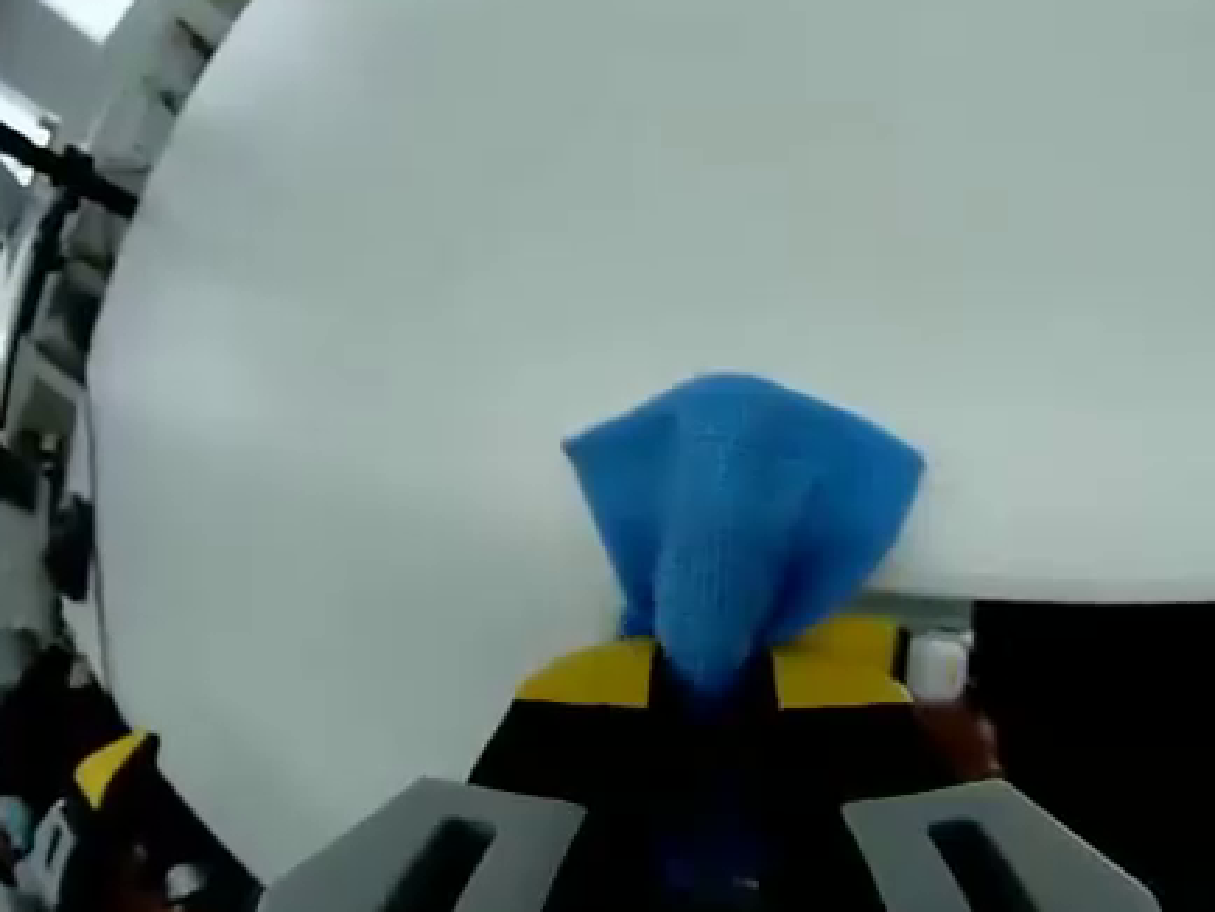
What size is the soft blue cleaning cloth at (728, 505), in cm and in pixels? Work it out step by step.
Real span ≈ 5.5 cm
Endpoints: (623, 584), (849, 415)
Span in the image = √((849 - 623)² + (584 - 415)²) = 282 px
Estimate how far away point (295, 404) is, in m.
0.208
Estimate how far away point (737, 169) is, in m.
0.168
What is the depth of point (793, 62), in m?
0.173
